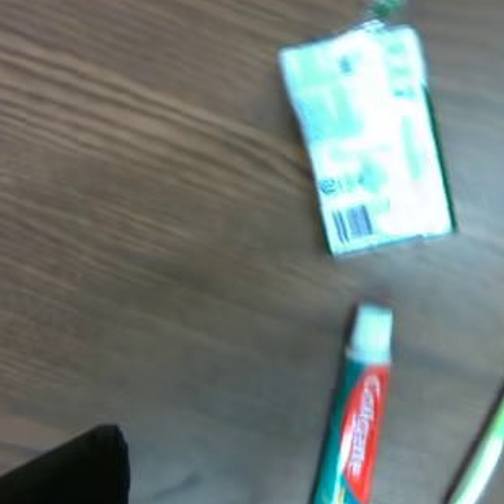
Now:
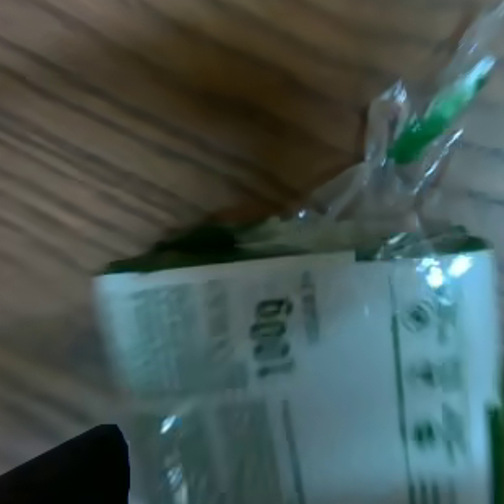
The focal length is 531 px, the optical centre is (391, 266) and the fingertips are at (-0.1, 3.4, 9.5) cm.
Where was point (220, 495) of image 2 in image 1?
[332, 120]
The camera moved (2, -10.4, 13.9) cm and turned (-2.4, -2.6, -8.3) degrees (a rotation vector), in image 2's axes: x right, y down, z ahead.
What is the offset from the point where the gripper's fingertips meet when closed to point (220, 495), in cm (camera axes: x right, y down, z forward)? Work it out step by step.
In image 1: (332, 120)
Lens distortion: small
Corrected for the turn = (332, 120) rotated by (2.4, 2.6, 8.3) degrees = (379, 91)
Parallax in y = 91 - 495 = -404 px
Pixels from centre = 91 - 266 = -175 px
Depth = (focal length * move down - pixels from centre * move ahead) / parallax = (531 * (-10.4) - (-175) * 13.9) / (-404) = (-5522.4 - (-2432.5)) / (-404) = -3089.9 / (-404) = 7.6 cm
Right of the camera = (x - centre x) * depth / focal length = (220 - 391) * 7.6 / 531 = -2.4 cm
Down from the camera = (y - centre y) * depth / focal length = (495 - 266) * 7.6 / 531 = 3.3 cm
Offset = (right, down, depth) - fingertips = (-2.4, 3.3, 7.6) - (-0.1, 3.4, 9.5) = (-2.3, -0.1, -1.9) cm
Between the fingers? maybe
